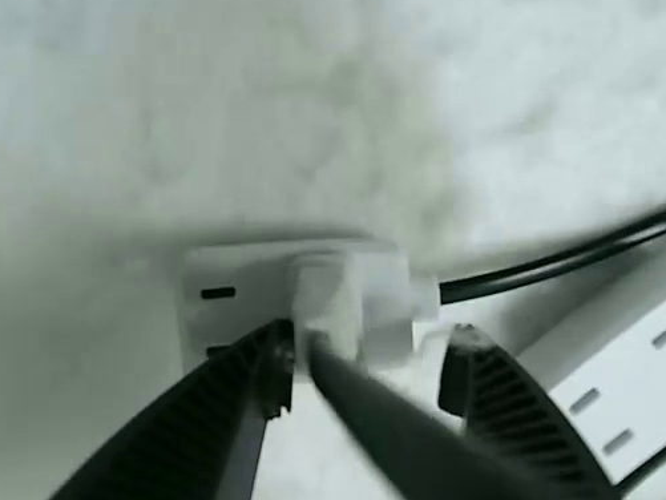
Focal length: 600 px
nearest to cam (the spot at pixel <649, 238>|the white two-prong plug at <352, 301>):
white two-prong plug at <352, 301>
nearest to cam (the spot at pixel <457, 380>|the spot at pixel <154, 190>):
spot at pixel <457, 380>
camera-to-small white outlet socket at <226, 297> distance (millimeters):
130
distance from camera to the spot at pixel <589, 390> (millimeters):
127
